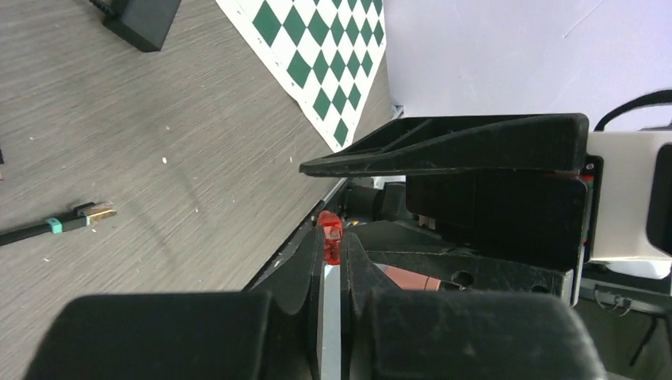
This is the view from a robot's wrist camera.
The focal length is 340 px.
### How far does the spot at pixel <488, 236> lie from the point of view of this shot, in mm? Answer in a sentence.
Seen from the camera, the spot at pixel <488, 236> lies at a depth of 168mm.

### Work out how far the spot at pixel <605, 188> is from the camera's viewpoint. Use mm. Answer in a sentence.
Looking through the camera, the spot at pixel <605, 188> is about 146mm away.

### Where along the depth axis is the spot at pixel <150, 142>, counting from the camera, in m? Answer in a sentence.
The spot at pixel <150, 142> is at a depth of 0.296m.

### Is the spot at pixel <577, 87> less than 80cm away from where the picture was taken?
Yes.

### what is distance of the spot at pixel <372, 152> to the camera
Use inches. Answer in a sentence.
The distance from the camera to the spot at pixel <372, 152> is 7.1in.

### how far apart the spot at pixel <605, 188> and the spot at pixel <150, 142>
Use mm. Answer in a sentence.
The spot at pixel <605, 188> and the spot at pixel <150, 142> sit about 318mm from each other.

